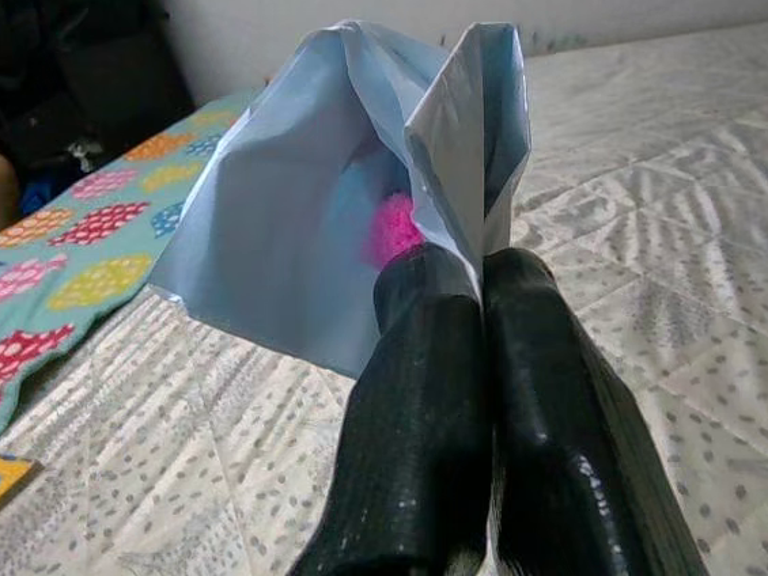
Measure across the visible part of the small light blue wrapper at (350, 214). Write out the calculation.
Physical size: about 7.0 cm
Endpoints: (282, 352), (434, 47)
Size in the image = sqrt((434 - 282)^2 + (352 - 47)^2) = 341 px
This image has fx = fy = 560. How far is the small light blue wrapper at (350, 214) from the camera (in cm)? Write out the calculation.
Depth = focal length * physical size / size in the image = 560 * 7.0 / 341 = 11.5 cm
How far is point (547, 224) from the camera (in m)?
0.622
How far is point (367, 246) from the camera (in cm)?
12.0
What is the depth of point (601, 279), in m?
0.517
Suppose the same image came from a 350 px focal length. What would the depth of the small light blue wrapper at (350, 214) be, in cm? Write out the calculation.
Depth = focal length * physical size / size in the image = 350 * 7.0 / 341 = 7.2 cm
